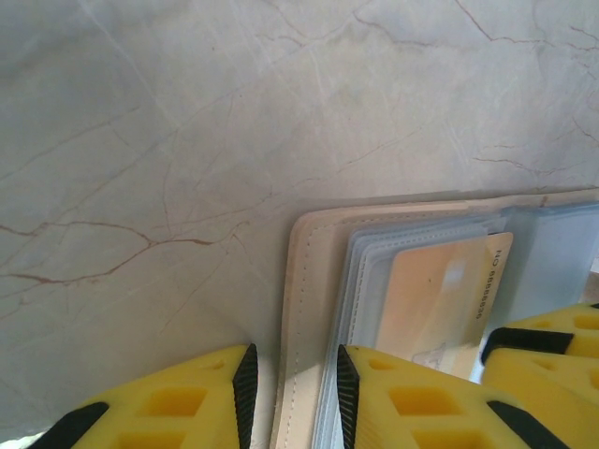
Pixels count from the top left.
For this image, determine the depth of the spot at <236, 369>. Maybe 75 millimetres.
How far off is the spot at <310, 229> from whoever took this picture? Somewhere near 85 millimetres.
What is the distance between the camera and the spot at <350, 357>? That's 80 millimetres.
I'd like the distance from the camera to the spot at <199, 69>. Somewhere near 63 millimetres.
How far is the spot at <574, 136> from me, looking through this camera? About 132 millimetres.
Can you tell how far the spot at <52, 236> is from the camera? Estimated at 61 millimetres.
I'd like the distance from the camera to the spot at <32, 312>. Looks like 64 millimetres.
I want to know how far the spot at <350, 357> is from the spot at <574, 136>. Just about 120 millimetres.
